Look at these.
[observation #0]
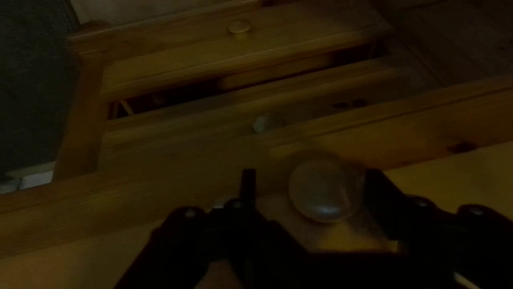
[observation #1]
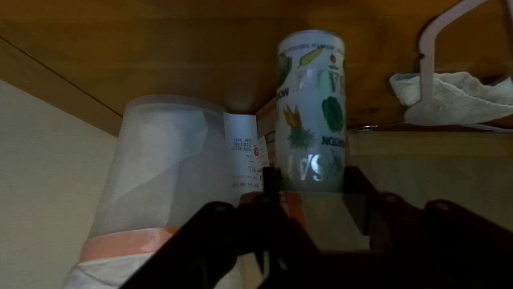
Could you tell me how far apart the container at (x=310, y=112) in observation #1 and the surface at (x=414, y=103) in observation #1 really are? ~26.1 centimetres
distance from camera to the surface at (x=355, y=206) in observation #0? ~16.9 centimetres
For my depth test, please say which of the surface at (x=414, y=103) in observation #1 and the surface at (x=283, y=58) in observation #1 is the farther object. the surface at (x=414, y=103) in observation #1
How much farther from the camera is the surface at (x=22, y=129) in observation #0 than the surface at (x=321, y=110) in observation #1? 71.7 centimetres
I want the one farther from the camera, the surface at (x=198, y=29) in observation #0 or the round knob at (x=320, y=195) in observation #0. the surface at (x=198, y=29) in observation #0
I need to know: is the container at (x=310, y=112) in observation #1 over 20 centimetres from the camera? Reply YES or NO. NO
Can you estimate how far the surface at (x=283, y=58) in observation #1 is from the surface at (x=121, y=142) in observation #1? ~29.9 centimetres
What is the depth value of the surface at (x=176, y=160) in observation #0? ~21.7 centimetres
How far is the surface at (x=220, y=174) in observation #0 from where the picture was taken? ~20.4 centimetres
